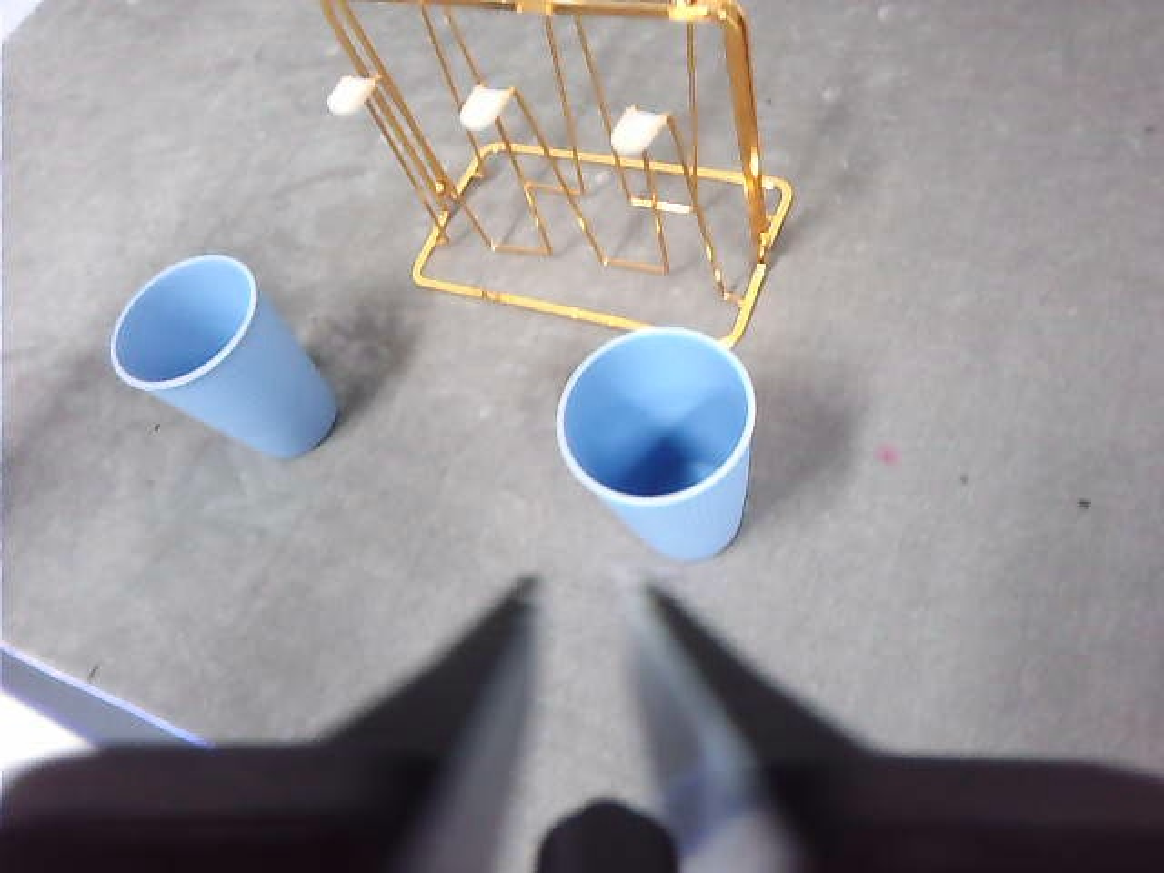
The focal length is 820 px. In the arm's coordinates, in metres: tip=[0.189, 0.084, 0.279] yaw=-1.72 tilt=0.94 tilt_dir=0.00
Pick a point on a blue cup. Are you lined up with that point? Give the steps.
Blue cup: pixel (200, 341)
Where the gripper would land if it went straight down: (717, 816)
Gap right in the image: about -0.274 m
Gap up in the image: about 0.249 m
Image right, in the arm's axes = (cos(yaw), sin(yaw)) = (cos(-1.72), sin(-1.72)) = (-0.149, -0.989)
Image up, in the arm's axes = (-sin(yaw), cos(yaw)) = (0.989, -0.149)
Move = gap right * image right + gap up * image up = -0.274 * (-0.149, -0.989) + 0.249 * (0.989, -0.149) = (0.287, 0.234) m
New position = tip + move = (0.189, 0.084) + (0.287, 0.234) = (0.476, 0.318) m
Length of the move = sqrt(0.287^2 + 0.234^2) = 0.370 m
Lined up (within 0.02 m)? 0.370 >= 0.02, so no
